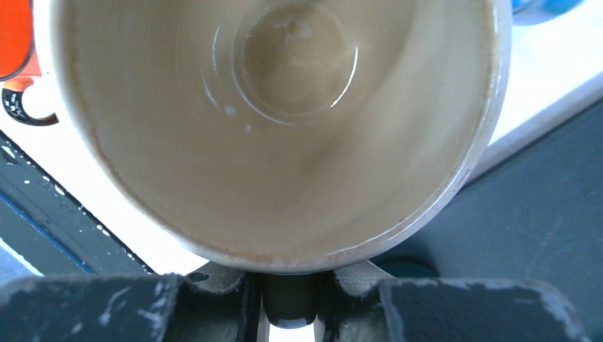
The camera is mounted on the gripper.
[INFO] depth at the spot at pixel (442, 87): 0.09 m
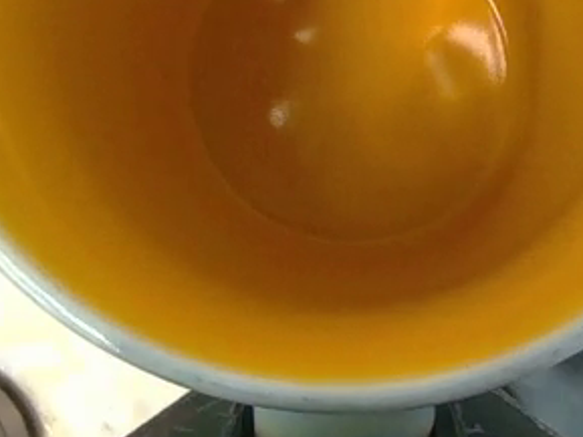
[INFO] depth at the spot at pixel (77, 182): 0.10 m
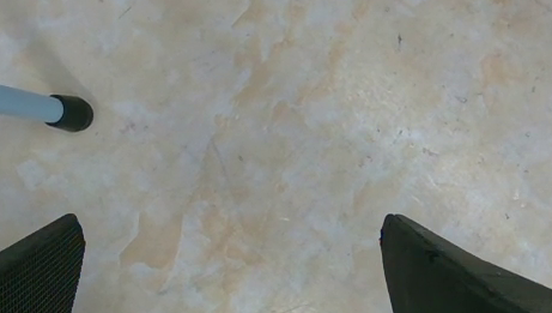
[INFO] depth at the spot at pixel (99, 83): 0.29 m
